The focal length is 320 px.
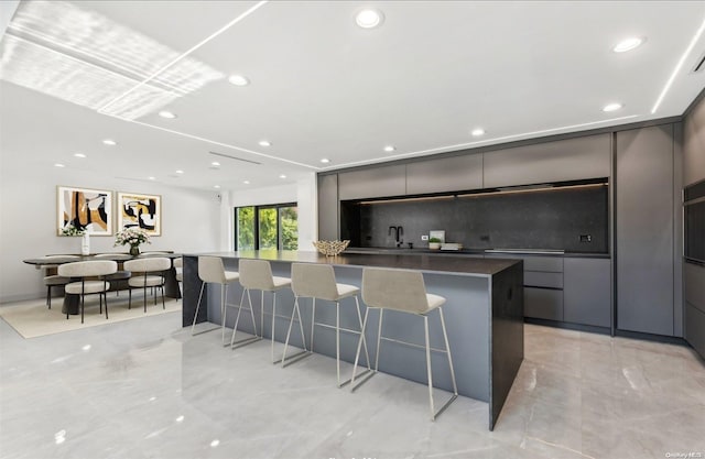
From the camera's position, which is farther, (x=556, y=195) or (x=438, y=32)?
(x=556, y=195)

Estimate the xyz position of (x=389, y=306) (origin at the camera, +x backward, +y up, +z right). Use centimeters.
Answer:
(-213, -52, 25)

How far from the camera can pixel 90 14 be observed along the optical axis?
69.7 inches

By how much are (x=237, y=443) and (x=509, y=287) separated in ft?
6.62

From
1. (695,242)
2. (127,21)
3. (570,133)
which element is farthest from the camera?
(570,133)

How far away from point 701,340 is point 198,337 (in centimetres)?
487

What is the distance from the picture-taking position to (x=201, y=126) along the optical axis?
11.8ft

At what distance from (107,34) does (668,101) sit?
448cm

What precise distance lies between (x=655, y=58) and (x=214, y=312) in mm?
4922

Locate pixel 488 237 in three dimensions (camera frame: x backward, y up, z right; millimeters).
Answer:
(-4793, -116, 2044)

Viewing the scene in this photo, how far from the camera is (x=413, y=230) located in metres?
5.49

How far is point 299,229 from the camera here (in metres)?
6.50

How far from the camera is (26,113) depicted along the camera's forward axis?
3199 millimetres

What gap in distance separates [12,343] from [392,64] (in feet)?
15.6

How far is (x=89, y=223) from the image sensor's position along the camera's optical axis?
21.4 ft

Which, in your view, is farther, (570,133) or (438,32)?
(570,133)

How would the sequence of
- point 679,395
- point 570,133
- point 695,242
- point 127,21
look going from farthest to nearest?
1. point 570,133
2. point 695,242
3. point 679,395
4. point 127,21

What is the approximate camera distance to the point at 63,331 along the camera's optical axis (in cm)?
383

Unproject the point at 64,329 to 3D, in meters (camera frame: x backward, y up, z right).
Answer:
(-3.93, -1.23, -3.54)

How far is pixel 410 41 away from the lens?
6.60 feet

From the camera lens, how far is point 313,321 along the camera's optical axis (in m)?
3.11

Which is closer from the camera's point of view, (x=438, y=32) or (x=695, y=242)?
(x=438, y=32)

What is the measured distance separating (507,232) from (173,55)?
4.43 metres
